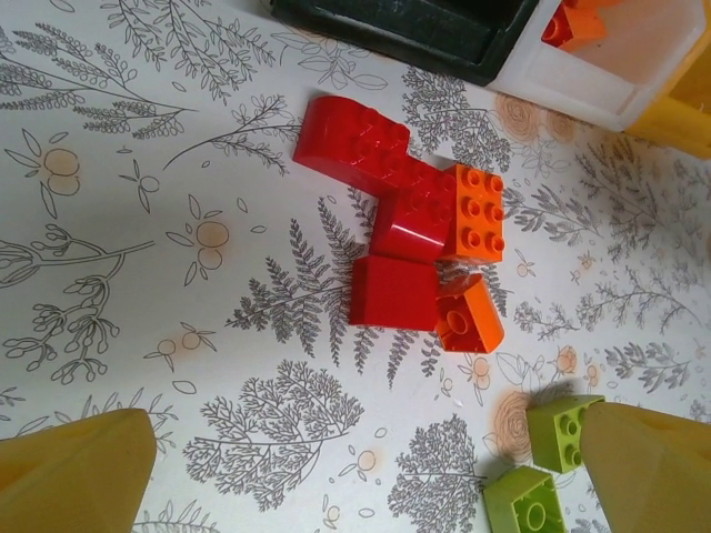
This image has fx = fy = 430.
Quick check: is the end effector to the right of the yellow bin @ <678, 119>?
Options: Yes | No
No
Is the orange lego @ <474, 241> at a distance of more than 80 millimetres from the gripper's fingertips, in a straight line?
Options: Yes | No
Yes
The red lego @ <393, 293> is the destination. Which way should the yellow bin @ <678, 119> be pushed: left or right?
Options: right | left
left
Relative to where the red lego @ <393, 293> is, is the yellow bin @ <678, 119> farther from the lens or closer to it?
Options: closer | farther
farther
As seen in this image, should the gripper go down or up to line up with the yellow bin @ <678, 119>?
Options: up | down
up
